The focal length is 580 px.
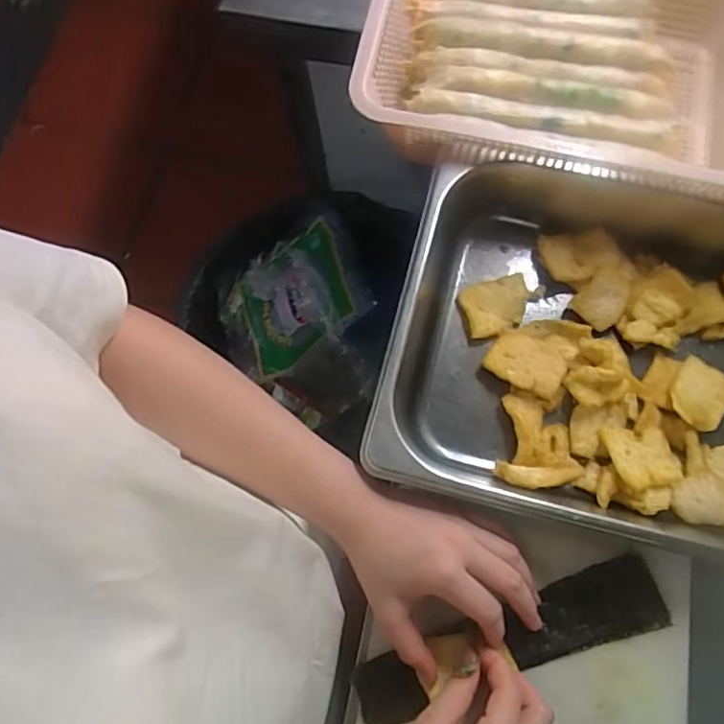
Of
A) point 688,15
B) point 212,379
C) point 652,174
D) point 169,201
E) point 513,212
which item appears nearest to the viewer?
point 212,379

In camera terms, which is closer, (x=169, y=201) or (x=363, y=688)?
(x=363, y=688)

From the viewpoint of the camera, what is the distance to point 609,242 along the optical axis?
46.3cm

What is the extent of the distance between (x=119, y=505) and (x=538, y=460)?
1.015 ft

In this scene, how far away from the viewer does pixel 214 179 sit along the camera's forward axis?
1645 millimetres

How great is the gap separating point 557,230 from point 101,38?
5.219 ft

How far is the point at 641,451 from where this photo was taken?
0.415 meters

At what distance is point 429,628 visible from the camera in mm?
396

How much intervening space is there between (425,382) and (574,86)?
269mm

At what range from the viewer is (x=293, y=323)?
2.968 ft

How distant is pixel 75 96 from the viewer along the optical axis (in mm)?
1598

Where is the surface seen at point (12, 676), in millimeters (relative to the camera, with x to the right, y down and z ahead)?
(-100, 91, 173)

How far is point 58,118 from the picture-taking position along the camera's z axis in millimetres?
1598

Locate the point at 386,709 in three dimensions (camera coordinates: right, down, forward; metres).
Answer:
(0.017, 0.229, 0.377)

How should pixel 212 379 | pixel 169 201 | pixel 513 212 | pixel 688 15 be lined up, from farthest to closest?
pixel 169 201 > pixel 688 15 > pixel 513 212 > pixel 212 379

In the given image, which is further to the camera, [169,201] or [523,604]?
[169,201]

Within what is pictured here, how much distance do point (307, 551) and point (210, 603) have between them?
0.357 feet

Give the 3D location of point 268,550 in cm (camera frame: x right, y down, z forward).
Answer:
(-4.8, 9.9, 30.6)

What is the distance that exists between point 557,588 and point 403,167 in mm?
627

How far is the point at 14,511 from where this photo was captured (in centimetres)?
18.3

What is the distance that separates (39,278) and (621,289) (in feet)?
1.295

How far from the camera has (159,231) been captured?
1663 millimetres

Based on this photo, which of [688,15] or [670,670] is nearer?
[670,670]
